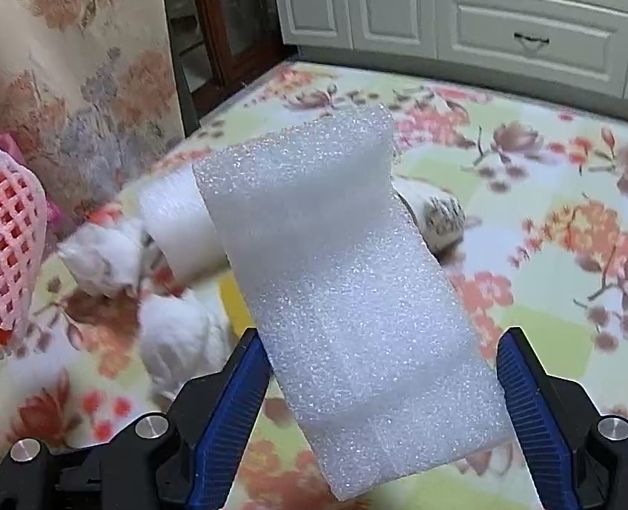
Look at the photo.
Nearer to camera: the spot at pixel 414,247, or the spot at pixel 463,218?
The spot at pixel 414,247.
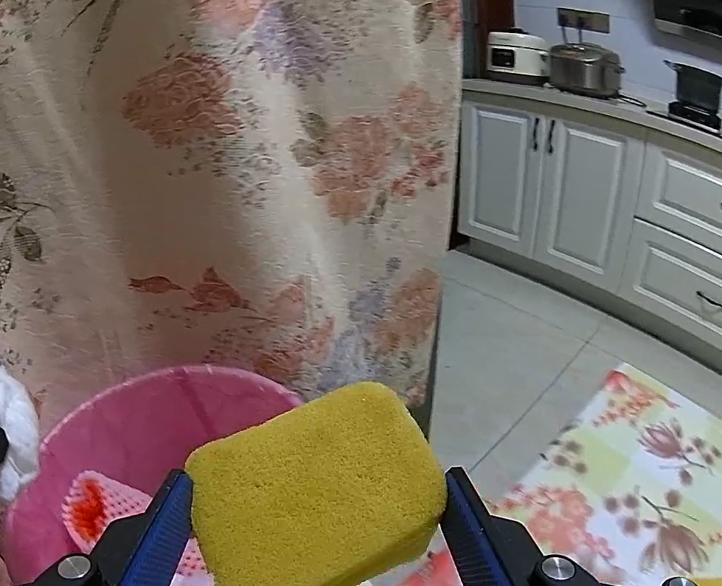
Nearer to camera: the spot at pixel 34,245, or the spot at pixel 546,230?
The spot at pixel 34,245.
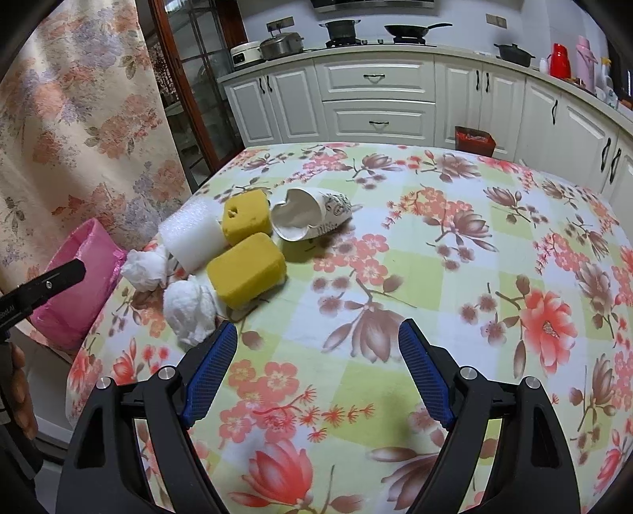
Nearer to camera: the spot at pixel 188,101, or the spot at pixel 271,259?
The spot at pixel 271,259.
